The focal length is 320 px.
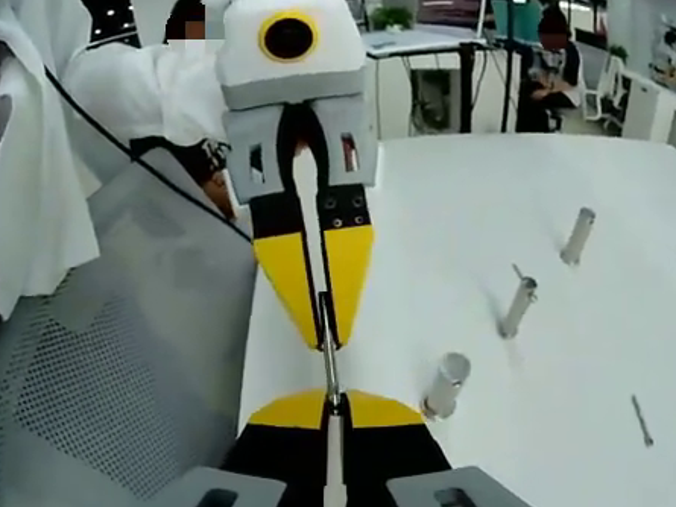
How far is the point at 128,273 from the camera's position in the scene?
22.3 centimetres

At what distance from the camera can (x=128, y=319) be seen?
0.688ft

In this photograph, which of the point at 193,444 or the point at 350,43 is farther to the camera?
the point at 193,444

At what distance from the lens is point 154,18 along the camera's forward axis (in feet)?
9.126

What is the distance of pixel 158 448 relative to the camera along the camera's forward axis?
0.180 m

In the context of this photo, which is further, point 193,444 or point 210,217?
point 210,217

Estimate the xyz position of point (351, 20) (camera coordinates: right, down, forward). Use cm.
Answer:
(0.8, -10.8, 12.1)

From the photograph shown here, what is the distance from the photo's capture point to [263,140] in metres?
0.151

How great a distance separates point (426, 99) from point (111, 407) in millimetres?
2762

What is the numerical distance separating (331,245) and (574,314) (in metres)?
0.268

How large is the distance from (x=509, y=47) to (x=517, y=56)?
372 mm

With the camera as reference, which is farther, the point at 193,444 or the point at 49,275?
the point at 193,444

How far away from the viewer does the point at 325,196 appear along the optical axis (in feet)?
0.453

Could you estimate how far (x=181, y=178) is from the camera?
0.298 m

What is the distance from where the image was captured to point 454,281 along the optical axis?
11.82 inches

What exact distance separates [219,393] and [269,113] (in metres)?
0.227

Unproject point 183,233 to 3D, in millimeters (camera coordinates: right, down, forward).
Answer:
(-150, -20, 286)
